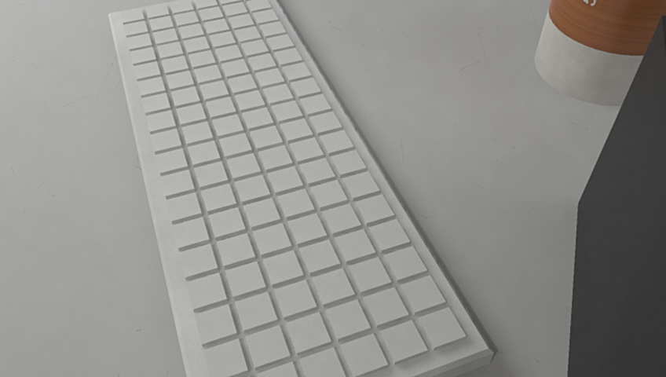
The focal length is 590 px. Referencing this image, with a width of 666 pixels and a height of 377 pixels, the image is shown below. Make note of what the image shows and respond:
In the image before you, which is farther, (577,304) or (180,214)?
(180,214)

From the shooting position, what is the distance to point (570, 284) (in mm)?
299

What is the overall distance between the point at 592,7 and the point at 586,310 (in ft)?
0.651

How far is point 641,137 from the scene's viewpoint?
0.236m

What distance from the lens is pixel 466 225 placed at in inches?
12.84

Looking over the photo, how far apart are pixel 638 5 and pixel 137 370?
338 millimetres

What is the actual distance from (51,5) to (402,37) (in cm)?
29.6

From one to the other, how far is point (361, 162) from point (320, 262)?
2.90 inches

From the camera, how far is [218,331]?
0.863 feet

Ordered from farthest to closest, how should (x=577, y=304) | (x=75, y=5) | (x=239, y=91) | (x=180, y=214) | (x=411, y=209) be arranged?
(x=75, y=5) > (x=239, y=91) > (x=411, y=209) > (x=180, y=214) > (x=577, y=304)

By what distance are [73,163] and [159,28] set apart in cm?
13.1

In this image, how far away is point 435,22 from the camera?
471mm

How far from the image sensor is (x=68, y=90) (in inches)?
16.26

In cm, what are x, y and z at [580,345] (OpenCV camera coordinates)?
(10.7, 6.8, 25.4)

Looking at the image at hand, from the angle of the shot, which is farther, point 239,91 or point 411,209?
point 239,91

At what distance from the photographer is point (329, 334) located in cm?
26.5

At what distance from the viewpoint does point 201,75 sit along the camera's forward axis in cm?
39.6

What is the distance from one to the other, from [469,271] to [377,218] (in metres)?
0.055

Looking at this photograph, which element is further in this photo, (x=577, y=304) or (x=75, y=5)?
(x=75, y=5)

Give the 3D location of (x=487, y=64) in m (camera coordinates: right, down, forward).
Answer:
(0.114, -0.092, 0.431)

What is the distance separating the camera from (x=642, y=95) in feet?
0.823

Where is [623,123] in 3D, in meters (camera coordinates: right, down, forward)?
(0.135, -0.030, 0.271)

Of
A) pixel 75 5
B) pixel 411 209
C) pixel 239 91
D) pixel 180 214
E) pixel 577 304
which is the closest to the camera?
pixel 577 304
